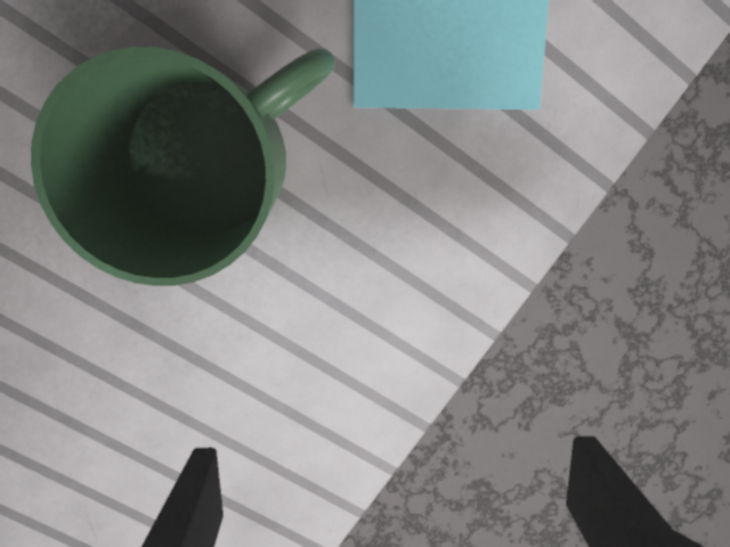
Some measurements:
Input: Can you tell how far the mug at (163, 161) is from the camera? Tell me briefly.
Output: Estimated at 285 mm.
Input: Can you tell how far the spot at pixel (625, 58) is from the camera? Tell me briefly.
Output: Estimated at 298 mm.
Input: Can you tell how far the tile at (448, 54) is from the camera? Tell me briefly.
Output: Estimated at 286 mm.
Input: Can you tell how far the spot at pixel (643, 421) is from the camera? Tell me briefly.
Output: Estimated at 1328 mm.
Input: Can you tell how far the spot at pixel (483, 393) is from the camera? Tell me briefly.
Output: Estimated at 1271 mm.
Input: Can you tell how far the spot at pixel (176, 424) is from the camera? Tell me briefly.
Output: Estimated at 325 mm.
